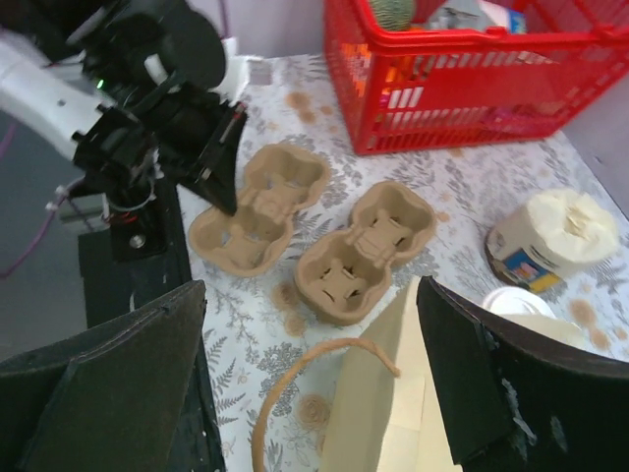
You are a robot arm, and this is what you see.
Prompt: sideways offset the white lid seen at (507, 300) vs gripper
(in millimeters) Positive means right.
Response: 209

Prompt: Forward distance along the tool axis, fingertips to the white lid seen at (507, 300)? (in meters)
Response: 0.137

